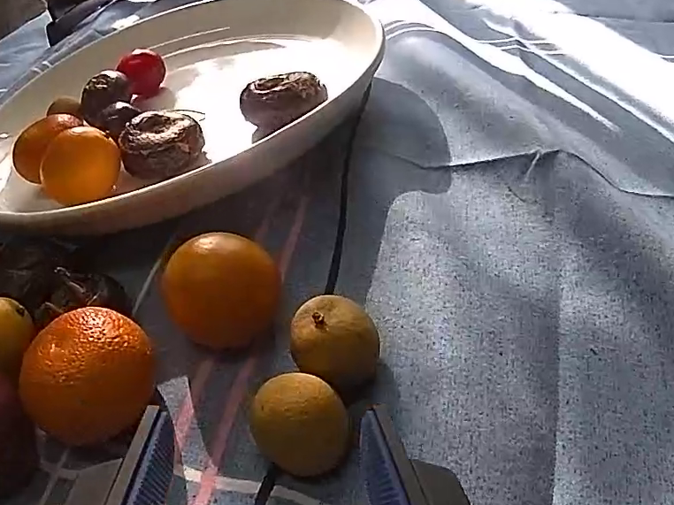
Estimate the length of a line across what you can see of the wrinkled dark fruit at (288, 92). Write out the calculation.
True size ~ 4.0 cm
Edges: (243, 115), (318, 78)
Size in the image = sqrt((318 - 243)**2 + (115 - 78)**2) = 84 px
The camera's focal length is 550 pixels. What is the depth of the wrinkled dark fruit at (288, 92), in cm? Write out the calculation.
Distance from the camera = focal length * true size / size in the image = 550 * 4.0 / 84 = 26.2 cm
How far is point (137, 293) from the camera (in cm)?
21.0
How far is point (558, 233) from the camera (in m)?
0.177
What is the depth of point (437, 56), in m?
0.281
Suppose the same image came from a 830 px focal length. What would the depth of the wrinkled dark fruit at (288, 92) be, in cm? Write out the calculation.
Distance from the camera = focal length * true size / size in the image = 830 * 4.0 / 84 = 39.5 cm
